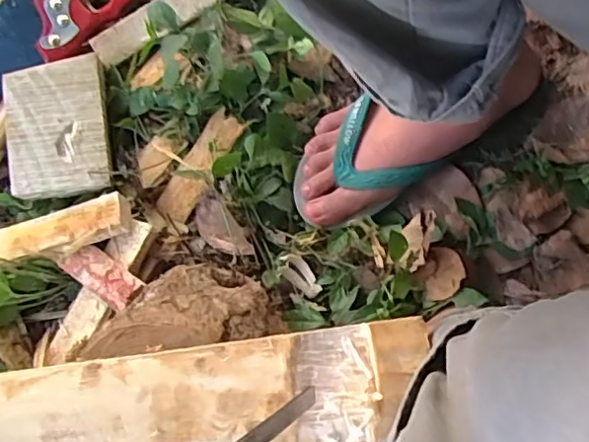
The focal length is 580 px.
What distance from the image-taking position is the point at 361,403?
37.5cm

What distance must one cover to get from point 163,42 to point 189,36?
0.025 meters

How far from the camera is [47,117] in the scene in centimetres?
55.9

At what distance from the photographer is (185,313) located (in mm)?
418

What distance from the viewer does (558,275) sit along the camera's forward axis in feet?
1.692

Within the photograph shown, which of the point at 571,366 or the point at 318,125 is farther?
the point at 318,125

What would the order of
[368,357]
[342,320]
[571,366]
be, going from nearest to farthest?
1. [571,366]
2. [368,357]
3. [342,320]

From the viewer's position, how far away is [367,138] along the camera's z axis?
52.3 centimetres

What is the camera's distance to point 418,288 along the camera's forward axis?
51.5 cm

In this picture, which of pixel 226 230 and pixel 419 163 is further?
pixel 226 230

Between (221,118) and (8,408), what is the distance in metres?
0.322

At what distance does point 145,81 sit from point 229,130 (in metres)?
0.117

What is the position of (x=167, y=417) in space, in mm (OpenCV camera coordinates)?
(-79, 122, 364)

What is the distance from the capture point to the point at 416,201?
1.814 feet

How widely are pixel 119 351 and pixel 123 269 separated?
0.450 ft

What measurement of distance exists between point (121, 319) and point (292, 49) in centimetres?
29.9

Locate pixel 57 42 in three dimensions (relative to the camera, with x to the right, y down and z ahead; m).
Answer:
(-0.245, -0.185, 0.595)

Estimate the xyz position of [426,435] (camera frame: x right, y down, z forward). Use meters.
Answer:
(0.062, 0.101, 0.279)

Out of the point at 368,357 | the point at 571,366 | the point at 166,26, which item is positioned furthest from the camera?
the point at 166,26

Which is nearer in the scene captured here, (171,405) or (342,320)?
(171,405)

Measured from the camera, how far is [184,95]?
1.824 ft

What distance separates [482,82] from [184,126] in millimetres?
295

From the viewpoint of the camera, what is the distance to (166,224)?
0.572m
